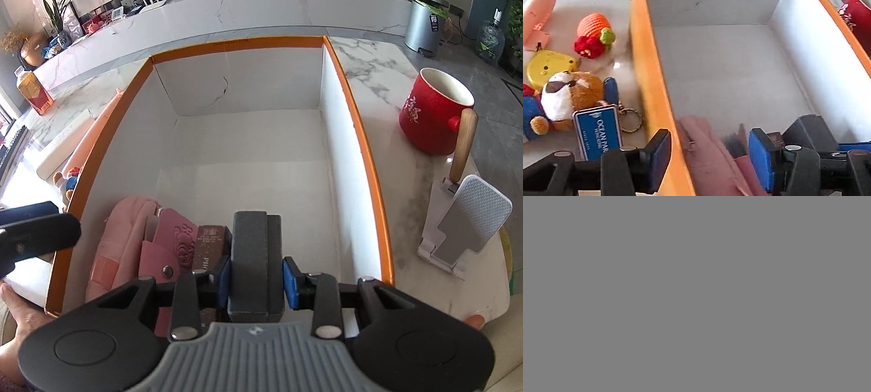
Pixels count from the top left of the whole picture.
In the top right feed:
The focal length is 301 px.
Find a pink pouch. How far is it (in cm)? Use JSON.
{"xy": [711, 158], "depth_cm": 20.7}
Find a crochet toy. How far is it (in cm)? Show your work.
Pixel: (595, 35)
Endpoints: (590, 59), (600, 13)
Apparent span = sqrt((600 - 590)^2 + (59 - 13)^2) = 47 px
Real span: about 5.3 cm
Distance from the camera = focal length * real span / apparent span = 301 * 5.3 / 47 = 33.9 cm
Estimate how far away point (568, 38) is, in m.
0.35
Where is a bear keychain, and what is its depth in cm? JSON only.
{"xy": [559, 105], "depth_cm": 23.0}
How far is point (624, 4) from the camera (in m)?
0.41
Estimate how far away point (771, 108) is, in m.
0.36
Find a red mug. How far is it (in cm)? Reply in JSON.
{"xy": [867, 21], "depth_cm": 41.6}
